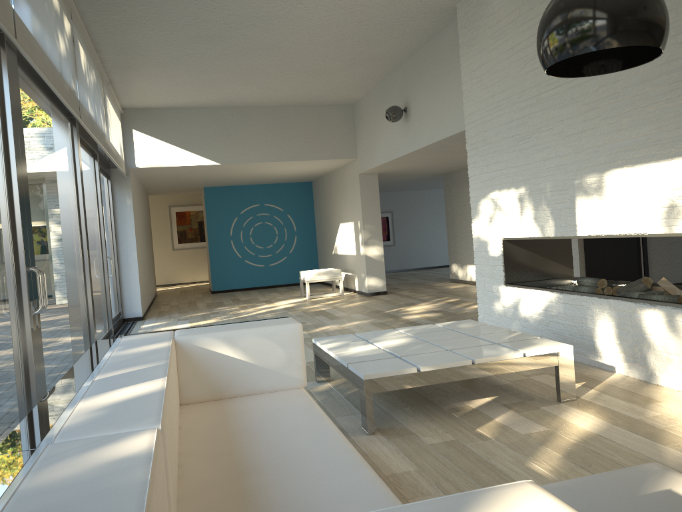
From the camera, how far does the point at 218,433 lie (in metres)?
2.03

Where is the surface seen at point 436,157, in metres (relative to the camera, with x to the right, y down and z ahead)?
(1.28, -1.22, 7.91)

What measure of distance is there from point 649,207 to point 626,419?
124 centimetres

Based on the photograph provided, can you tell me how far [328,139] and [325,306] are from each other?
263cm

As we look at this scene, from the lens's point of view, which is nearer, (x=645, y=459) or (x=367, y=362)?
(x=645, y=459)

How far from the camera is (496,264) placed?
202 inches

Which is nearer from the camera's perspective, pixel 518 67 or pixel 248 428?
pixel 248 428

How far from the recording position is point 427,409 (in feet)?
10.9

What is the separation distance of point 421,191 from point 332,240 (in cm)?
396

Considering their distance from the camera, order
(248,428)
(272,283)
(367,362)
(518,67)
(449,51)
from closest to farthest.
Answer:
(248,428)
(367,362)
(518,67)
(449,51)
(272,283)

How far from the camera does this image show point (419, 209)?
1449 cm

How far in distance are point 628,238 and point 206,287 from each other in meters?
9.59

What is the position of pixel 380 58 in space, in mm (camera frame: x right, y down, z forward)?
(467, -2238, 6962)

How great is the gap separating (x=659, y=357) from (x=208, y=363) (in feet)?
8.52

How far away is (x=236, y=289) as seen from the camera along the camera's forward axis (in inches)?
483

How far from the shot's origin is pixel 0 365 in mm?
2498

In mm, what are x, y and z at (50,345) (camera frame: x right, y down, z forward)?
(-1681, 559, 3423)

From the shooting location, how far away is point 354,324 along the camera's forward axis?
664cm

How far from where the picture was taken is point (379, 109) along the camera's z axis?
8.17 metres

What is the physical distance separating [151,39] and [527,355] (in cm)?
464

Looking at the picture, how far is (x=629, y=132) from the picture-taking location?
350 cm

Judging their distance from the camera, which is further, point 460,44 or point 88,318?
point 460,44

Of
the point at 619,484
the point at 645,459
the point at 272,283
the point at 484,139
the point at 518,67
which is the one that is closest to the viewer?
the point at 619,484
